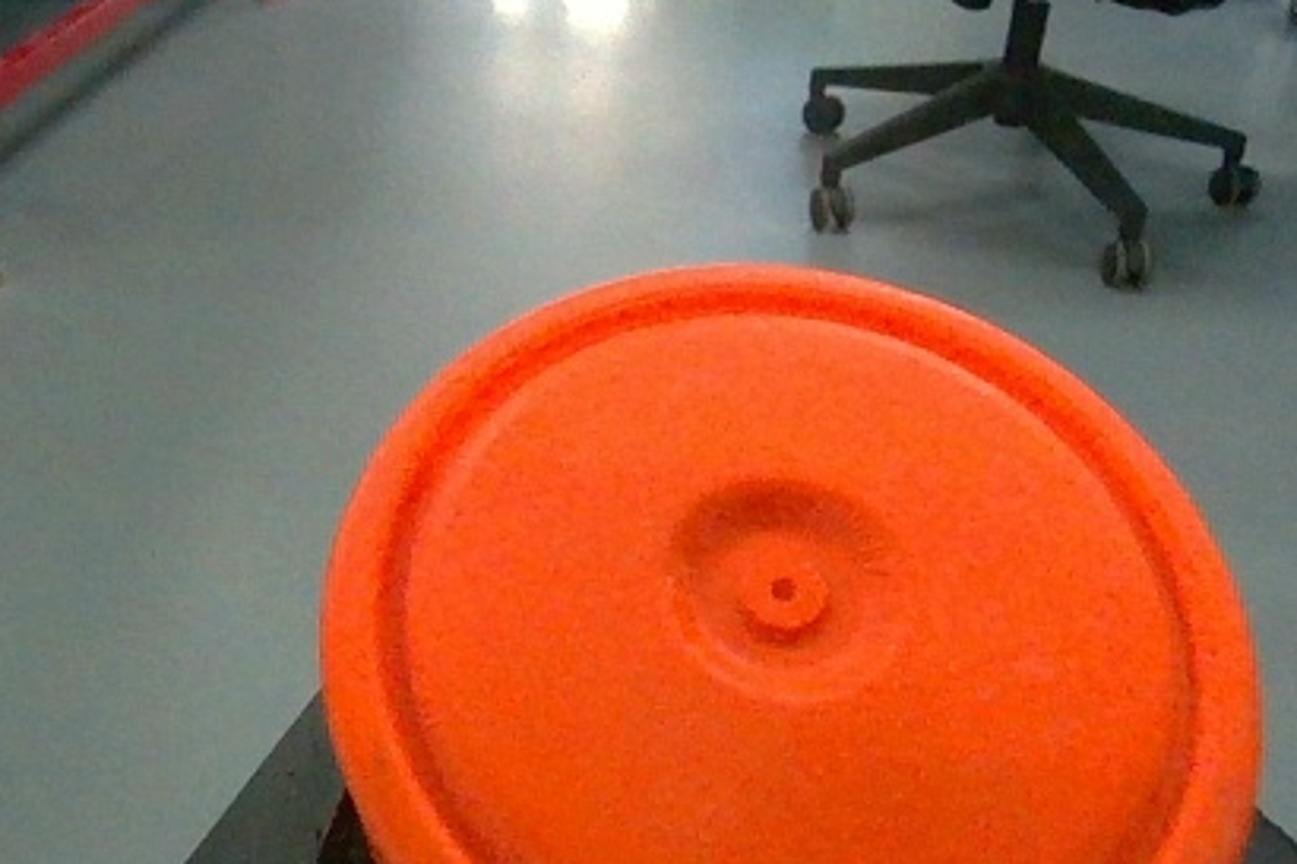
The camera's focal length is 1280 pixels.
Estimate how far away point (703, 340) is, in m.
0.070
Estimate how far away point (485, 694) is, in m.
0.063
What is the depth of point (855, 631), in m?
0.064
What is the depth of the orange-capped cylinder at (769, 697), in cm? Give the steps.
Real size ≈ 4.7 cm
Opposite edges: (324, 697), (1257, 697)
Size in the image = 1257 − 324 = 933 px
Depth = focal length × real size / size in the image = 1280 × 4.7 / 933 = 6.4 cm
